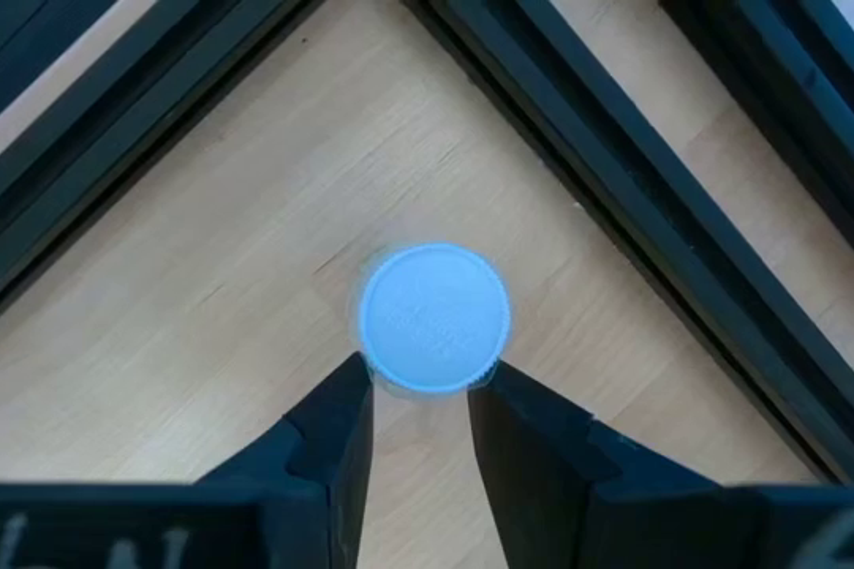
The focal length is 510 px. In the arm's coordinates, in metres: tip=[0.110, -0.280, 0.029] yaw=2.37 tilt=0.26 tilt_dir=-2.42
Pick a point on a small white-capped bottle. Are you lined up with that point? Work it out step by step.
Small white-capped bottle: at (430, 318)
Where the gripper would land: (416, 335)
Offset right in the image ≈ -0.003 m
Offset up in the image ≈ 0.016 m
Image right, in the arm's axes = (cos(yaw), sin(yaw)) = (cos(2.37), sin(2.37)) = (-0.717, 0.697)
Image up, in the arm's axes = (-sin(yaw), cos(yaw)) = (-0.697, -0.717)
Move = offset right × image right + offset up × image up = -0.003 × (-0.717, 0.697) + 0.016 × (-0.697, -0.717) = (-0.009, -0.014) m
New position = tip + move = (0.110, -0.280) + (-0.009, -0.014) = (0.101, -0.294) m
Distance to move = √((-0.009)² + (-0.014)²) = 0.017 m
Lined up (within 0.02 m)? 0.017 < 0.02, so yes
